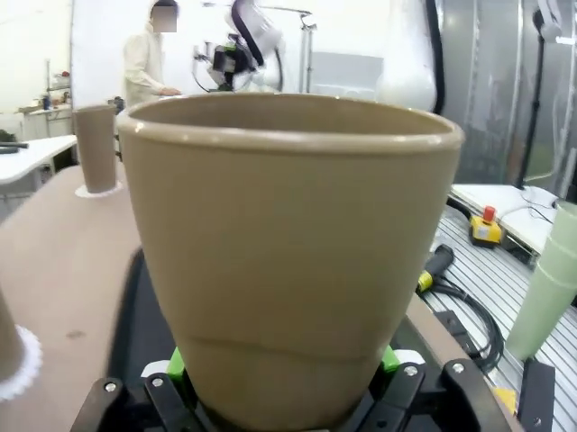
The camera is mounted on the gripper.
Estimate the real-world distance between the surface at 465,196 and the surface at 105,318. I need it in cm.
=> 93.5 cm
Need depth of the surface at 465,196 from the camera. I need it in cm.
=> 86.0 cm
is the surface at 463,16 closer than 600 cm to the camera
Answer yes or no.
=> yes
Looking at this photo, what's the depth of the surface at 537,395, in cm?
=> 32.3 cm
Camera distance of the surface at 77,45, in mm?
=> 2345 mm
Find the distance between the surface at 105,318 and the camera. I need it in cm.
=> 28.9 cm
